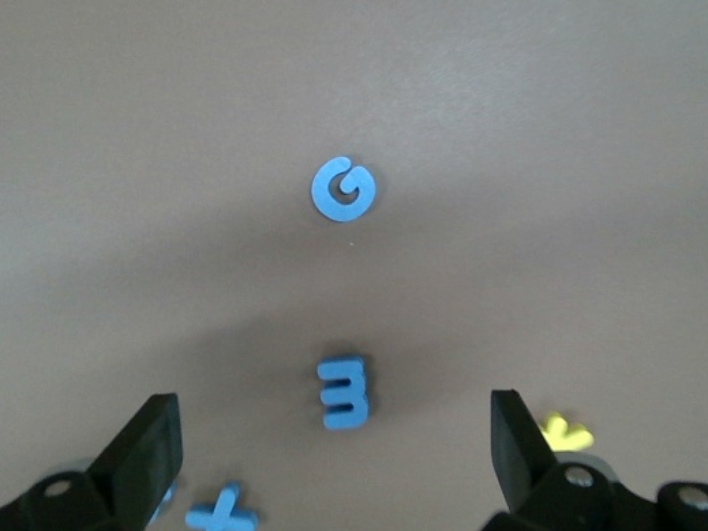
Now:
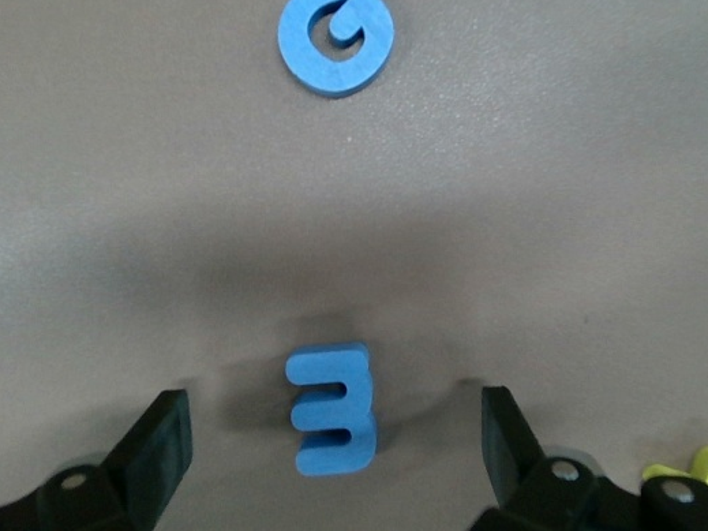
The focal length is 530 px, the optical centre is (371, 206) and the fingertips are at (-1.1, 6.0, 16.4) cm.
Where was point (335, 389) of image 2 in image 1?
[344, 382]
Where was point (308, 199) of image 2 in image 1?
[326, 277]
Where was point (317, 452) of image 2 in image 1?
[335, 416]
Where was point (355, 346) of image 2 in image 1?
[355, 358]
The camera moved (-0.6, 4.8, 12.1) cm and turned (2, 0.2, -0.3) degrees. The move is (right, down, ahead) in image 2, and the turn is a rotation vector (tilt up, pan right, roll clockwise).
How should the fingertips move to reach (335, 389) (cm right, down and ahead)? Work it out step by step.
Same point in image 1: (344, 382)
Lens distortion: small, but the point shifts too little to triangulate reliably
Depth by eye ~ 14.9 cm
Right of the camera = (x - centre x) * depth / focal length = (335 - 371) * 14.9 / 530 = -1.0 cm
Down from the camera = (y - centre y) * depth / focal length = (389 - 206) * 14.9 / 530 = 5.1 cm
From the fingertips = (right, down, depth) - fingertips = (-1.0, 5.1, 14.9) - (-1.1, 6.0, 16.4) = (0.1, -0.9, -1.5) cm
Is that point where the fingertips would close? yes
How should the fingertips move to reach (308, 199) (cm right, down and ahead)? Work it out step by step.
Same point in image 1: (326, 277)
Lens distortion: small
With the camera's turn undone = (326, 277) rotated by (-2, -0.2, 0.3) degrees = (323, 296)
Disparity in y = 296 - 199 = 97 px
Pixels from centre = 296 - 206 = 90 px
Depth = (focal length * move down - pixels from centre * move ahead) / disparity = (530 * 4.8 - 90 * 12.1) / 97 = (2544 - 1089) / 97 = 1455 / 97 = 15.0 cm
Right of the camera = (x - centre x) * depth / focal length = (308 - 371) * 15.0 / 530 = -1.8 cm
Down from the camera = (y - centre y) * depth / focal length = (199 - 206) * 15.0 / 530 = -0.2 cm
From the fingertips = (right, down, depth) - fingertips = (-1.8, -0.2, 15.0) - (-1.1, 6.0, 16.4) = (-0.7, -6.2, -1.4) cm
Is that point where the fingertips would close? no
